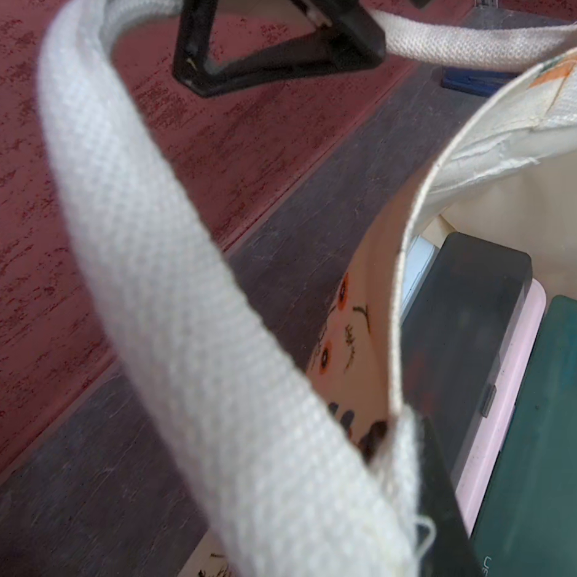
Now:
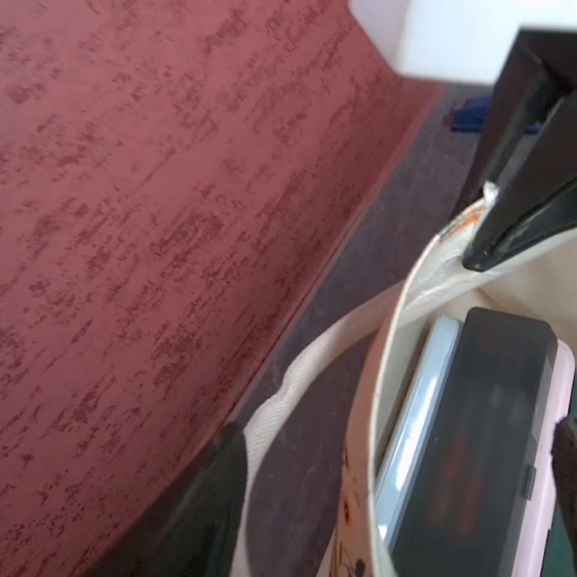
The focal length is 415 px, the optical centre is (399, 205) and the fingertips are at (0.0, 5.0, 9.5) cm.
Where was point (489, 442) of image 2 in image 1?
[452, 359]
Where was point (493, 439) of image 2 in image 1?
[455, 357]
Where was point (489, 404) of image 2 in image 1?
[456, 326]
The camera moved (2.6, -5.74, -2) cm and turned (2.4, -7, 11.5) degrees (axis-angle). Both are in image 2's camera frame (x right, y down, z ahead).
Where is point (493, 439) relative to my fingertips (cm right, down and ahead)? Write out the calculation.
Match in image 1: (455, 357)
Lens distortion: small, but non-square pixels can throw off triangulation
Depth ≈ 28.5 cm
Right of the camera ≈ 6.4 cm
Down from the camera ≈ 15.0 cm
Offset = (right, down, depth) − fingertips = (6.4, 15.0, 28.5) − (0.0, 5.0, 9.5) = (6.4, 10.0, 19.0) cm
If I closed now, would that point be between the fingertips? no
